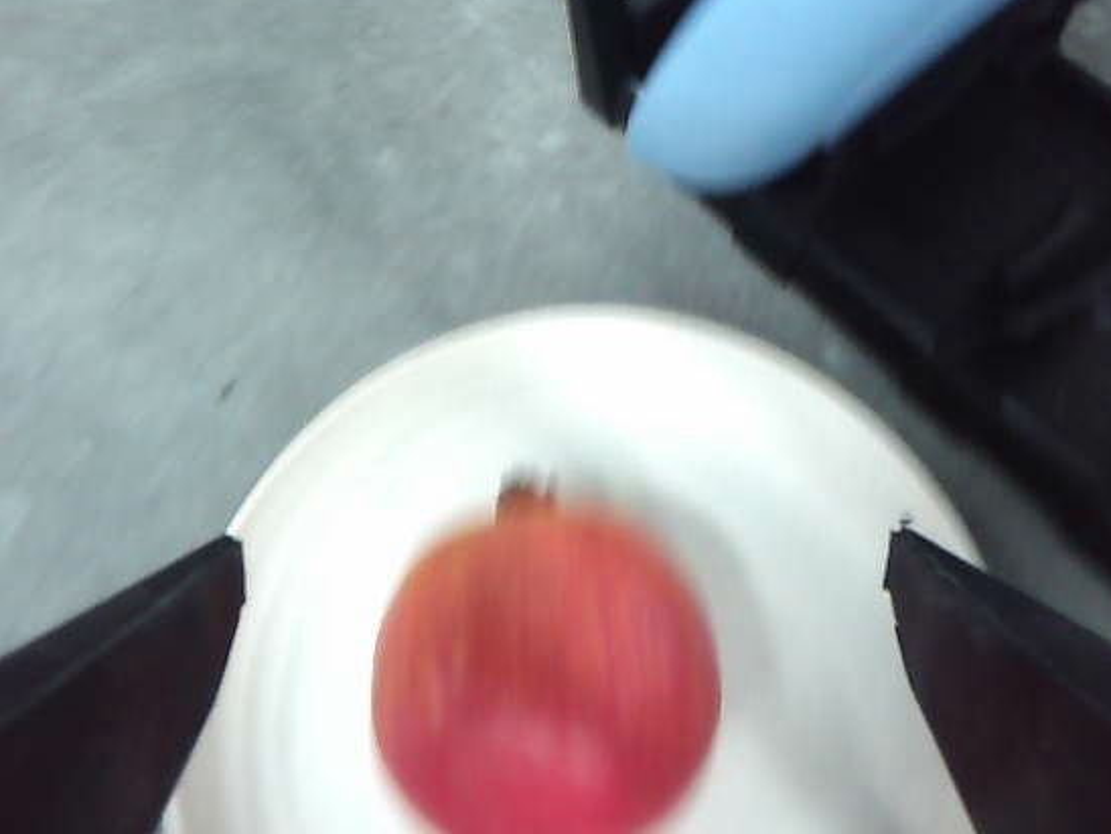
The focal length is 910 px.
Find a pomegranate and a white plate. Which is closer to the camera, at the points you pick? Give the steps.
Pomegranate: at (546, 680), depth ≈ 18.8 cm
White plate: at (777, 488), depth ≈ 25.7 cm
Comparison: 18.8 < 25.7
Answer: pomegranate
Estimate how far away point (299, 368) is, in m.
0.29
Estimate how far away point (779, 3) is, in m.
0.15
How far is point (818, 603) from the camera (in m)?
0.24
